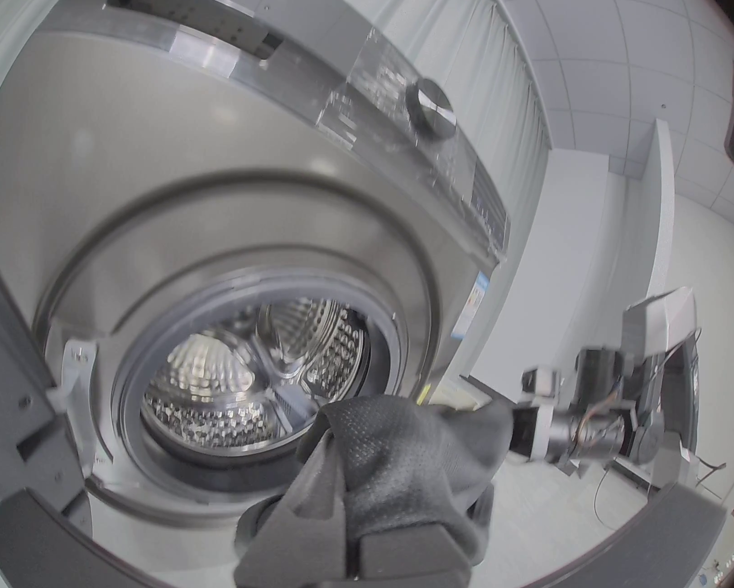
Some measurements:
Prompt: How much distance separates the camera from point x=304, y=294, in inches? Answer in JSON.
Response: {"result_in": 6.8}

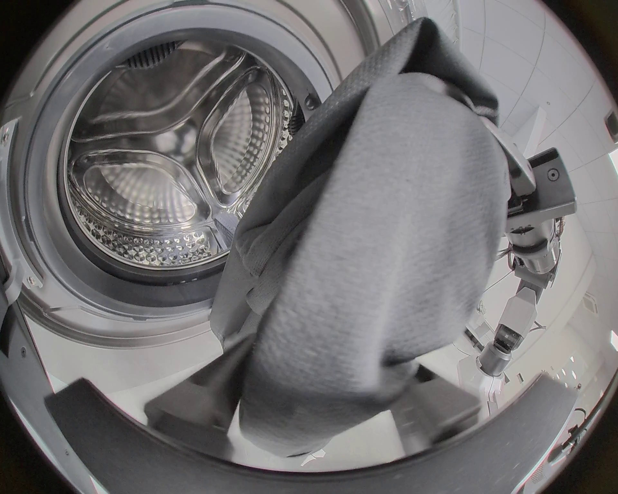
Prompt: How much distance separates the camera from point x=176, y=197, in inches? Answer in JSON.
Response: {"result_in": 13.2}

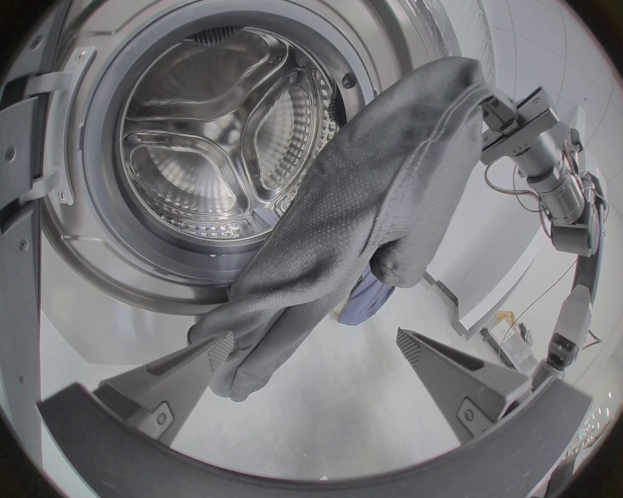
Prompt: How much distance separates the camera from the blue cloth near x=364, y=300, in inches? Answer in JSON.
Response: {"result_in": 23.2}

